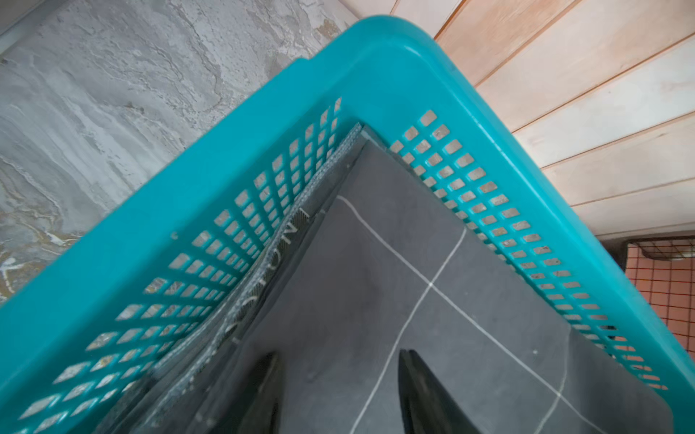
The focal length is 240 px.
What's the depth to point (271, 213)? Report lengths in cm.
Close to 13.8 cm.
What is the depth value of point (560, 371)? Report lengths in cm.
I'd say 15.9 cm.
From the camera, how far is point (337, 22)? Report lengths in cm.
I'd say 23.9 cm.
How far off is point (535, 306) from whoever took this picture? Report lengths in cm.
About 16.2 cm.
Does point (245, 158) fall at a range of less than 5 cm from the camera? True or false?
False
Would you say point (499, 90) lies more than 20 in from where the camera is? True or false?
False
